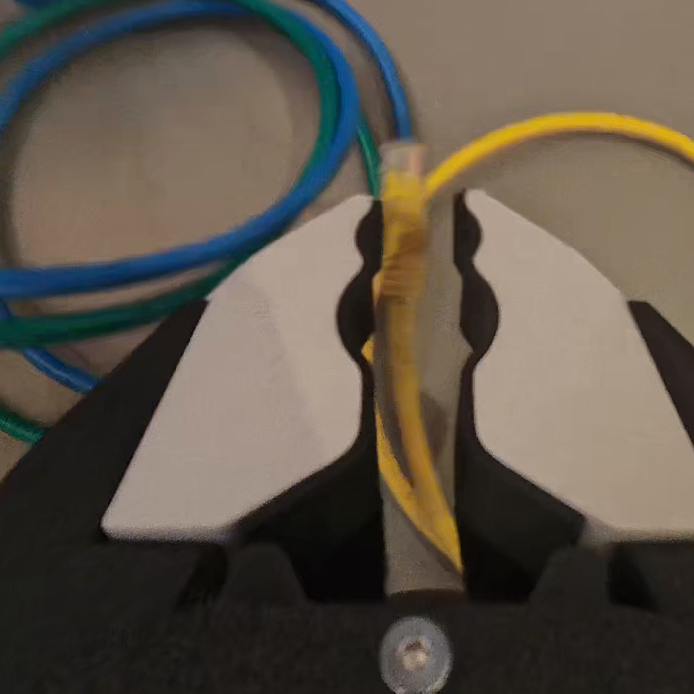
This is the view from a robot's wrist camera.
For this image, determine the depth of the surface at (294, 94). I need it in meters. 0.217 m
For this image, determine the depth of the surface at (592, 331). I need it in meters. 0.086 m
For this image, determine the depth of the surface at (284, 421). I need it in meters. 0.079 m
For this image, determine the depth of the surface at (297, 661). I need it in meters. 0.055 m
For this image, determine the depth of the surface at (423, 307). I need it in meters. 0.211 m
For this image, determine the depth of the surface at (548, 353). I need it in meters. 0.083 m
